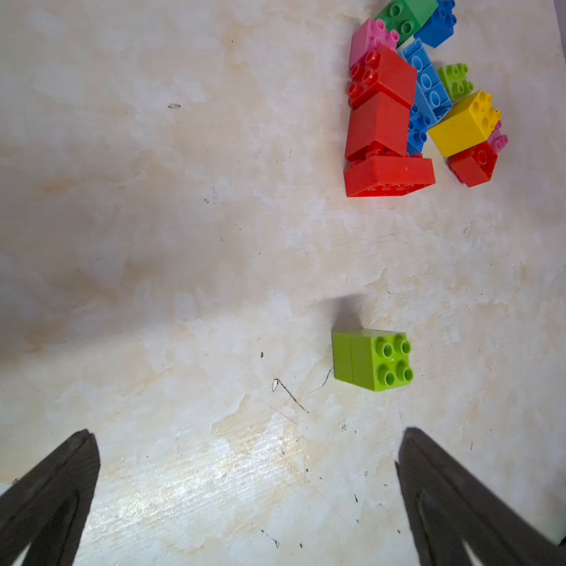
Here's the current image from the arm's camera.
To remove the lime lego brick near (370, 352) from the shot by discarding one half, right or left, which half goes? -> Right
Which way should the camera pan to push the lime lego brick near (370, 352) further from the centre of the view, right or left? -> Left
